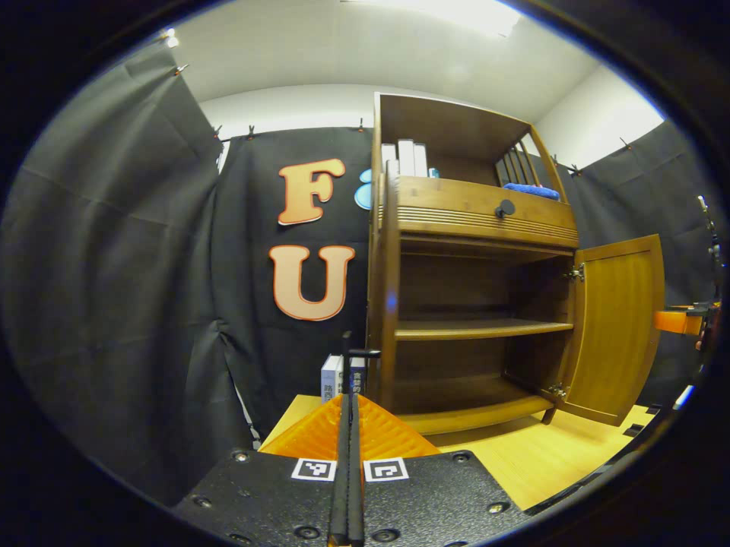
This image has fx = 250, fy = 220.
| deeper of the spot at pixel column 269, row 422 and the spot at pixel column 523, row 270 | the spot at pixel column 269, row 422 |
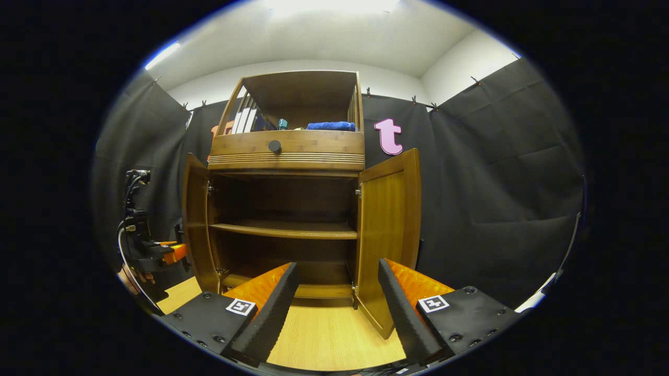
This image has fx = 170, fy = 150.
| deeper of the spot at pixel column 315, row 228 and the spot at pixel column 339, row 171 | the spot at pixel column 315, row 228 |
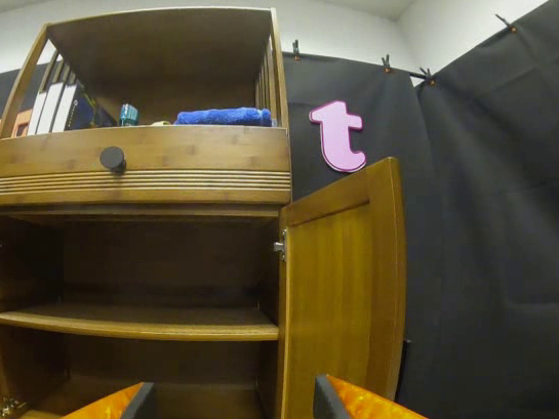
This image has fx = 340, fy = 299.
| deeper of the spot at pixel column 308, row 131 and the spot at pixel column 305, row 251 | the spot at pixel column 308, row 131 |
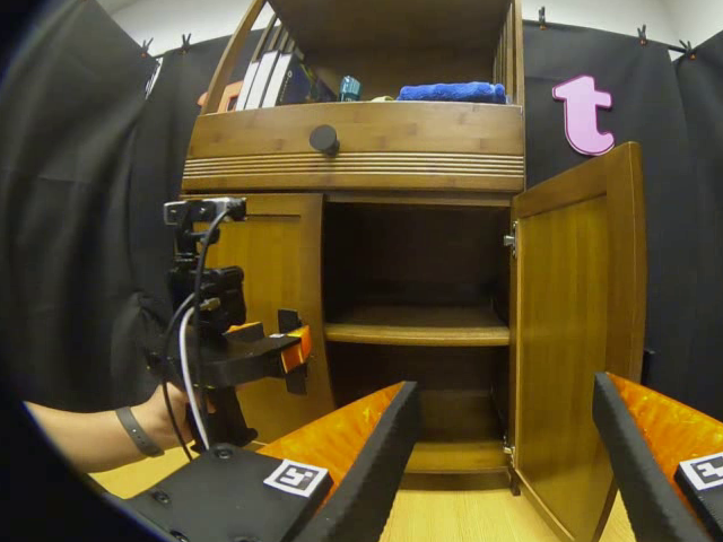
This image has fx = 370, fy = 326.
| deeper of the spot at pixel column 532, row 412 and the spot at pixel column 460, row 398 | the spot at pixel column 460, row 398 |
